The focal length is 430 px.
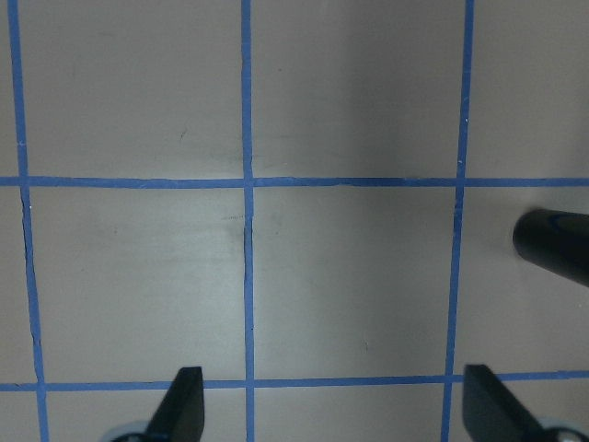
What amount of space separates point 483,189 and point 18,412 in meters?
0.600

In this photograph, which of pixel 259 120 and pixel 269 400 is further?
pixel 269 400

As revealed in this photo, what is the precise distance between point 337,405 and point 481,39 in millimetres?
453

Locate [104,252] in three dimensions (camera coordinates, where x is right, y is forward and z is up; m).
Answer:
(-0.217, 0.475, -0.036)

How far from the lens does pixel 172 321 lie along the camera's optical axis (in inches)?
19.28

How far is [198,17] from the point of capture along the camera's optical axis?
44.7 centimetres

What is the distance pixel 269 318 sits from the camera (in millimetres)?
496

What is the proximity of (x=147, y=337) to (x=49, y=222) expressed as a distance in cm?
16.8

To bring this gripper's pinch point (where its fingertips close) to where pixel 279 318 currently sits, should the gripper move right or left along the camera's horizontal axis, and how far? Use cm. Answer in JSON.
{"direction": "left", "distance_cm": 3.4}

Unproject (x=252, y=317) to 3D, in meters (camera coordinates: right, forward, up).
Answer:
(-0.053, 0.495, -0.113)

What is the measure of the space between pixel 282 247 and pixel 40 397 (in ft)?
1.091

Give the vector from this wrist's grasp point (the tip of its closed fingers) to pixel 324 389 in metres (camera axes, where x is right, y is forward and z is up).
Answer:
(0.019, 0.351, -0.146)

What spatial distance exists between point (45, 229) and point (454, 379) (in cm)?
50.6

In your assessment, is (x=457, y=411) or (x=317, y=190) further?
(x=457, y=411)

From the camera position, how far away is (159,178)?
46.7 centimetres

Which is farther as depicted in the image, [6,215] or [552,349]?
[552,349]

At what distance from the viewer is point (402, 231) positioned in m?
0.491

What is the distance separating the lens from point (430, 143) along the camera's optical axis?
479mm

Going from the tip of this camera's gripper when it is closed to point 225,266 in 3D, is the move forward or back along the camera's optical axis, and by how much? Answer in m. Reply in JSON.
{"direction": "forward", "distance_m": 0.324}

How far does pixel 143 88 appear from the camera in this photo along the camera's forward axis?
1.489 ft

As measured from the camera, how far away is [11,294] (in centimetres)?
47.5

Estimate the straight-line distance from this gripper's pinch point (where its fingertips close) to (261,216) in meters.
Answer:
0.329

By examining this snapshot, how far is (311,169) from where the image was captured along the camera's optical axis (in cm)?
47.6

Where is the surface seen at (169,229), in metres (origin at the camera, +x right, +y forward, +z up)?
(-0.144, 0.475, -0.011)

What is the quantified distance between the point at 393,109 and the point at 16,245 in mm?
443
